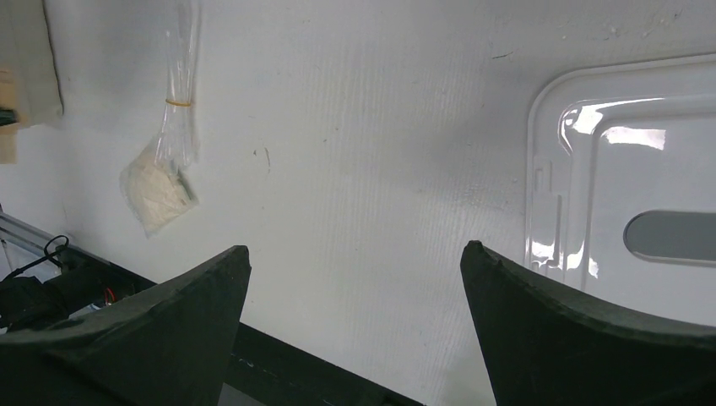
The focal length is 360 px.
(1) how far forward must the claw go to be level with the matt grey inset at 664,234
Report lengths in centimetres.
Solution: 5.1
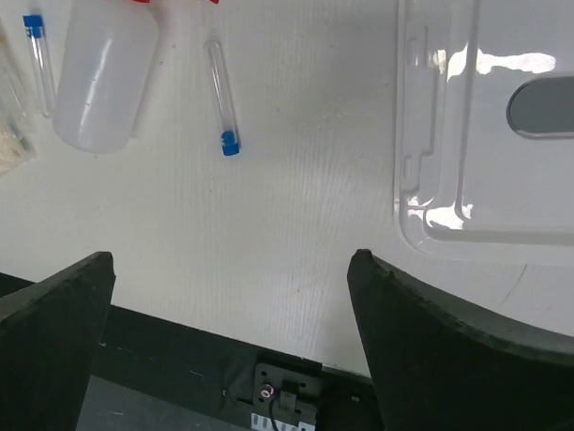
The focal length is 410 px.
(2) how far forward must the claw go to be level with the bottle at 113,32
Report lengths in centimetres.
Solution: 17.5
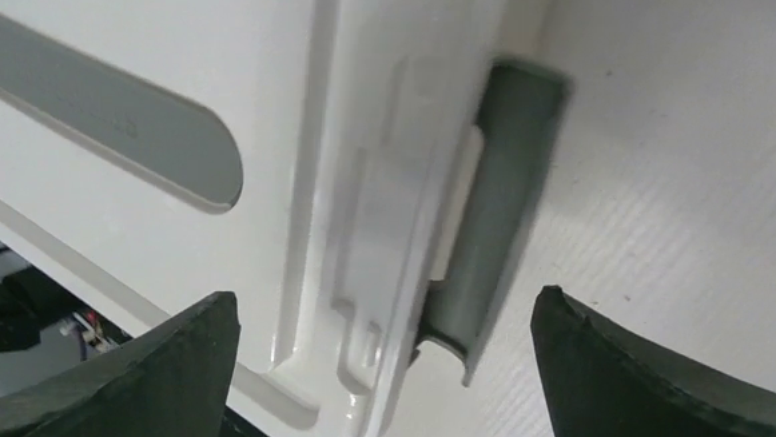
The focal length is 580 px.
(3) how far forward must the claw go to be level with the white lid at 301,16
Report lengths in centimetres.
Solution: 4.9
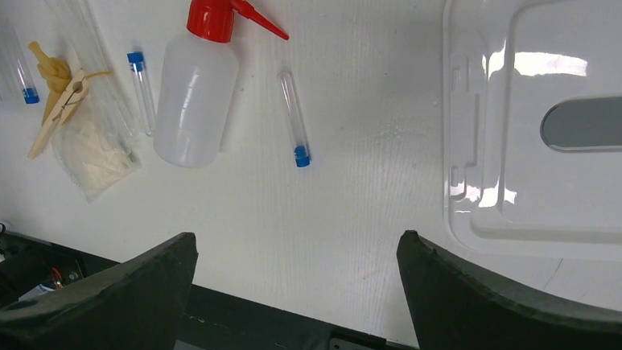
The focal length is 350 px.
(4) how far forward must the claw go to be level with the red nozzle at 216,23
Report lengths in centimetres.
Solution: 18.3
